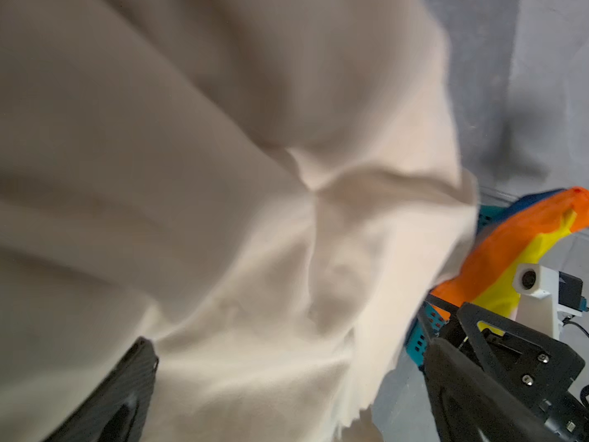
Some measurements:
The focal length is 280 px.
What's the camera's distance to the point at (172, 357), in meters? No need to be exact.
0.12 m
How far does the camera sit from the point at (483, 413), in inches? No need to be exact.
3 in
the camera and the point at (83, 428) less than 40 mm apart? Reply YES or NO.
NO
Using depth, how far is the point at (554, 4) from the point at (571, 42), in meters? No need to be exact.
0.06 m
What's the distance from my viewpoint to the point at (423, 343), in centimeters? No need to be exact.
49 cm
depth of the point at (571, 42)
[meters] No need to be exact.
0.33 m
